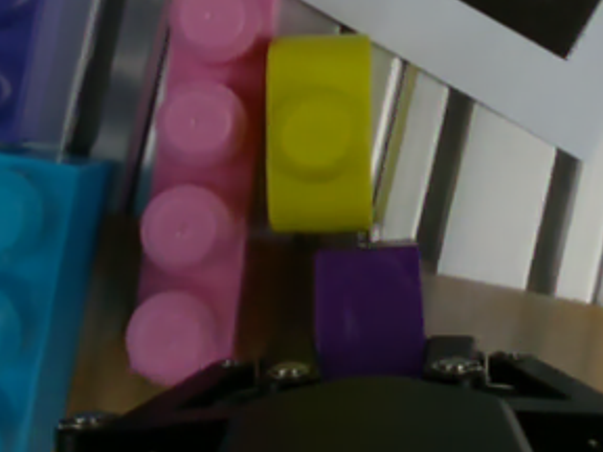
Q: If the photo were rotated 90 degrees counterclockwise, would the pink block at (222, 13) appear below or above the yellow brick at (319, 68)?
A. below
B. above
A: A
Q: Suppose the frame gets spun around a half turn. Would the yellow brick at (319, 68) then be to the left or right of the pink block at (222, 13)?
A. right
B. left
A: B
